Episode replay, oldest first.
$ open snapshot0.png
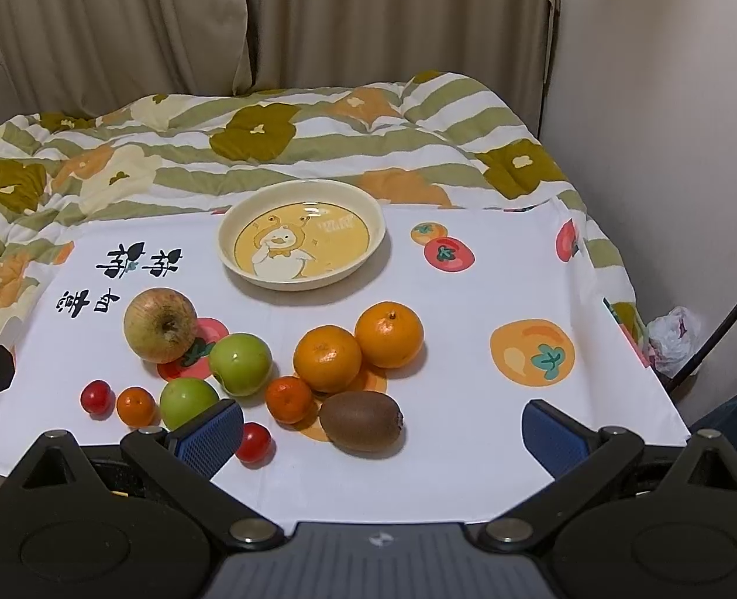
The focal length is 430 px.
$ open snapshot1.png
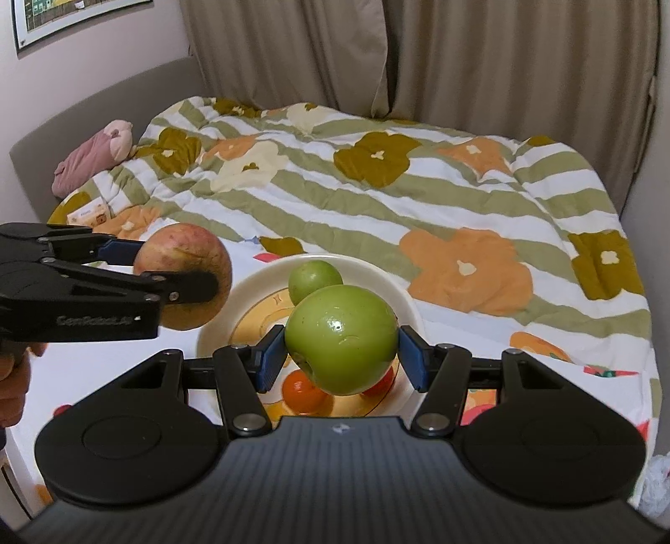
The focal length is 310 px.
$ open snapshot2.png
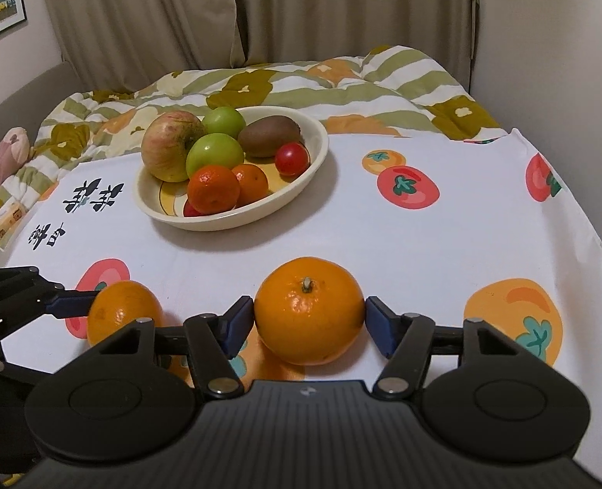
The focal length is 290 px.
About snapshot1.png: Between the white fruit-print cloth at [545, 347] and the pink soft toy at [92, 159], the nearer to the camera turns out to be the white fruit-print cloth.
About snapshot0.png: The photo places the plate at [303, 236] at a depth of 52.3 cm.
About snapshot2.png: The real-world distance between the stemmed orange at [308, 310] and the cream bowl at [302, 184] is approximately 13.4 cm.
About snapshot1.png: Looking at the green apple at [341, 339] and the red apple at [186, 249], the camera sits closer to the green apple.
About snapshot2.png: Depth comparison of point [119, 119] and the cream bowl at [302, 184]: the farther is point [119, 119].
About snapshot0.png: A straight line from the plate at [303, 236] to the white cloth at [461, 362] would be 24.6 cm long.
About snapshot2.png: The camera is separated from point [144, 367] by 5.9 cm.
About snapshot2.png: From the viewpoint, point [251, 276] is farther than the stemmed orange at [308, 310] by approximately 9.0 cm.
